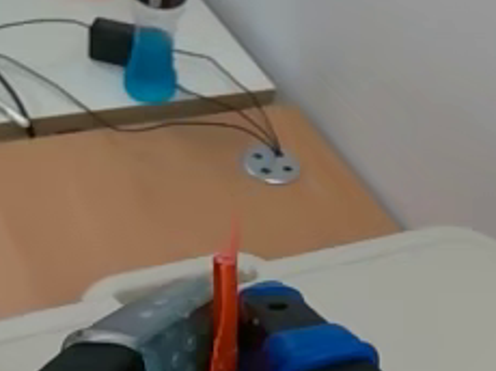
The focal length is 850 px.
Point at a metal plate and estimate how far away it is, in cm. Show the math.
Position in the image: (264, 165)
Opposite edges: (244, 155), (298, 175)
Apparent size = √((298 - 244)² + (175 - 155)²) = 58 px
True size ≈ 7.4 cm
Distance = focal length · true size / apparent size = 850 · 7.4 / 58 = 108.4 cm
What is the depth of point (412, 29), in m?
0.938
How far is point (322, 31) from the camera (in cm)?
108.2
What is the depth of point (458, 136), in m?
0.916
